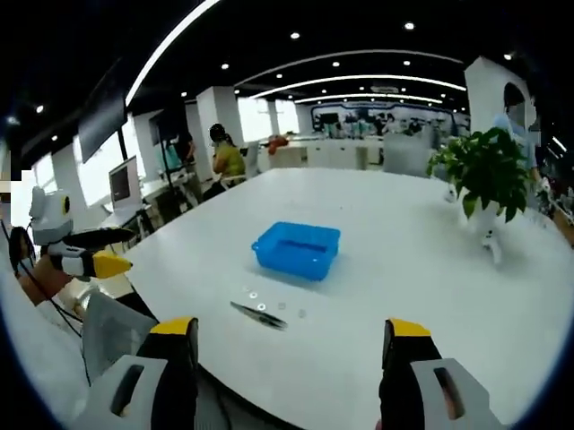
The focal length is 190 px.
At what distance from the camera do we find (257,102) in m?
4.434

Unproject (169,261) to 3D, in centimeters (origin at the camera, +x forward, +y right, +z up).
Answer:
(44.1, -32.4, -8.7)

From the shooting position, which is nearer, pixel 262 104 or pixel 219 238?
pixel 219 238

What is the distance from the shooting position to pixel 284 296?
0.324m

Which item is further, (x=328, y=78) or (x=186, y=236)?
(x=328, y=78)

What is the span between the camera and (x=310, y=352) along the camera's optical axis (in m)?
0.227

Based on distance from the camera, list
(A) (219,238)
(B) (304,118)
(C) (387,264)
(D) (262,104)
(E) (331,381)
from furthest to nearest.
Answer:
1. (B) (304,118)
2. (D) (262,104)
3. (A) (219,238)
4. (C) (387,264)
5. (E) (331,381)

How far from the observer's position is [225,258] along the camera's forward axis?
17.09 inches

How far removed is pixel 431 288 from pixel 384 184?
1.863 ft

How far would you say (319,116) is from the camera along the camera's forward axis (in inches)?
181.11

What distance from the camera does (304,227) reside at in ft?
1.500

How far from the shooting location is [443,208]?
0.520 metres

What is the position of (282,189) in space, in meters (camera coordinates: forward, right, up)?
(0.791, -0.029, 0.168)

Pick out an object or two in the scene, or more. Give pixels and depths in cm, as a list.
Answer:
- container (298,250): 39.0 cm
- tweezers (258,313): 29.5 cm

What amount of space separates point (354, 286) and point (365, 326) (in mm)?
87

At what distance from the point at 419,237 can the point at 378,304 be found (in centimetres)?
25.2

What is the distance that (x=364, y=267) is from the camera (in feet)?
1.180

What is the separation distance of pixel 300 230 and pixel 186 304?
308 millimetres
